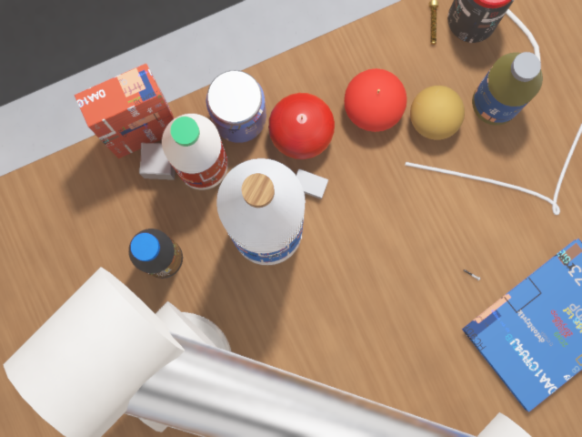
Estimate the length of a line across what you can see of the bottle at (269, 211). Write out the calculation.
True size: about 8.4 cm
Edge pixels: (218, 211), (304, 211)
Size in the image = 304 - 218 = 86 px
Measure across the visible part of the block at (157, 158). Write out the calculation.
True size: about 4.2 cm
Edge pixels: (156, 179), (159, 144)
Size in the image = sqrt((159 - 156)^2 + (179 - 144)^2) = 35 px
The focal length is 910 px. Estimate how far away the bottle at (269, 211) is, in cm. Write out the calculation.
Distance from the camera = focal length * true size / size in the image = 910 * 8.4 / 86 = 88.9 cm
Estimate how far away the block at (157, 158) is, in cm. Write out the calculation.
Distance from the camera = focal length * true size / size in the image = 910 * 4.2 / 35 = 109.2 cm
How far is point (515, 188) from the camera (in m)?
1.140
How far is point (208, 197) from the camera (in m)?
1.142
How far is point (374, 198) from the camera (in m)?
1.141
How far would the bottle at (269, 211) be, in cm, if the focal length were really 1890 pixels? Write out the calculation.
Distance from the camera = focal length * true size / size in the image = 1890 * 8.4 / 86 = 184.6 cm
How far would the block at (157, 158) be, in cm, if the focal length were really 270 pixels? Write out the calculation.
Distance from the camera = focal length * true size / size in the image = 270 * 4.2 / 35 = 32.4 cm
